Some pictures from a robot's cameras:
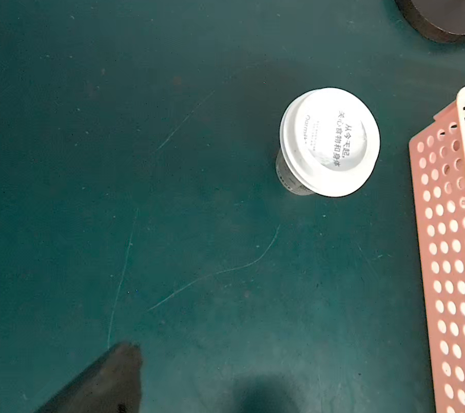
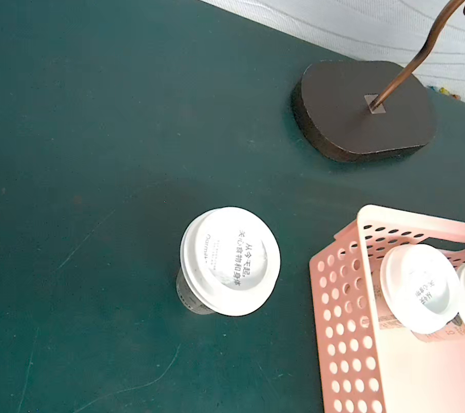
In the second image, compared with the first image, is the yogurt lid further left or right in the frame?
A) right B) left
B
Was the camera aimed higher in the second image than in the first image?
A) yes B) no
A
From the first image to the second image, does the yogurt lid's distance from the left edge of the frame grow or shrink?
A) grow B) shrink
B
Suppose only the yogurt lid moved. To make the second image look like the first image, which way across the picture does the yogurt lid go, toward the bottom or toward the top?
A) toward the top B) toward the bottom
A
